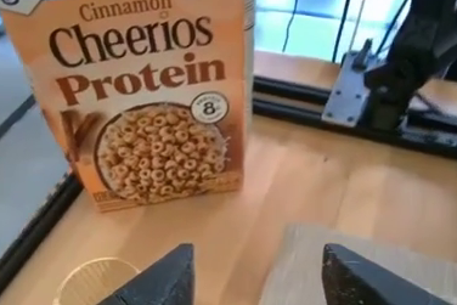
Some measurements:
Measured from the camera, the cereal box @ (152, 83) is 40.4 centimeters away.
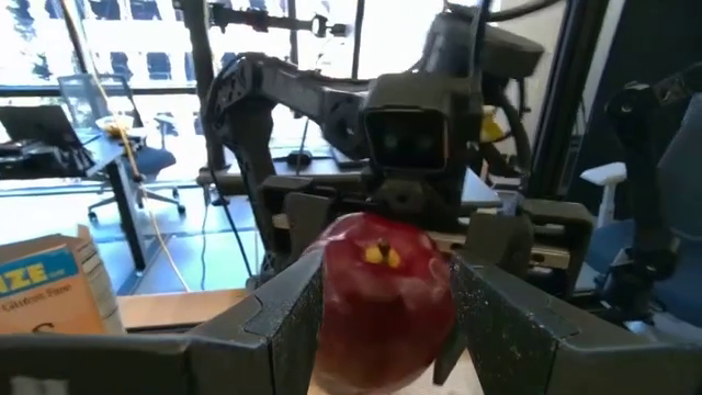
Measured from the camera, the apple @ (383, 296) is 13.4 centimeters away.
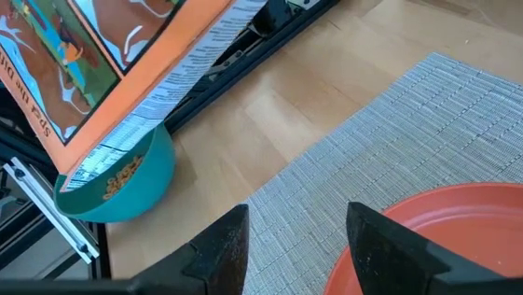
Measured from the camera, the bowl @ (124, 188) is 30.7 centimeters away.
